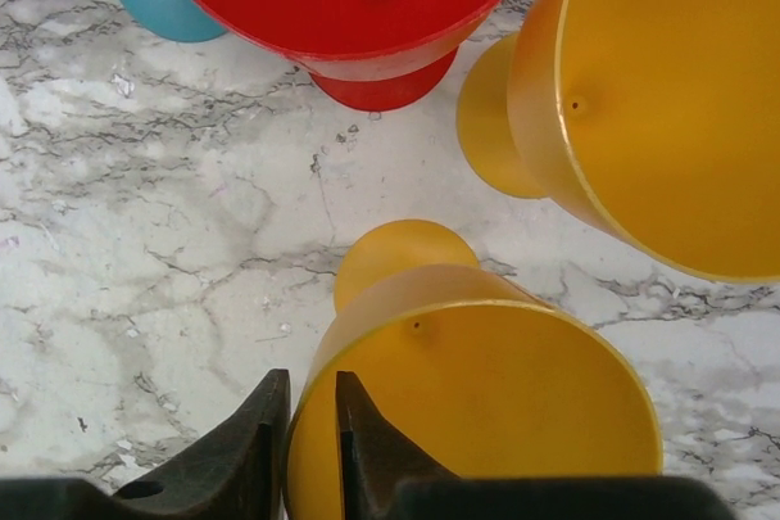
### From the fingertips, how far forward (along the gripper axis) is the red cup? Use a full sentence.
The along-axis distance from the fingertips to the red cup works out to 2.0 centimeters.

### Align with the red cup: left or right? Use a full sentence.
In the photo, the red cup is found to the right of the gripper.

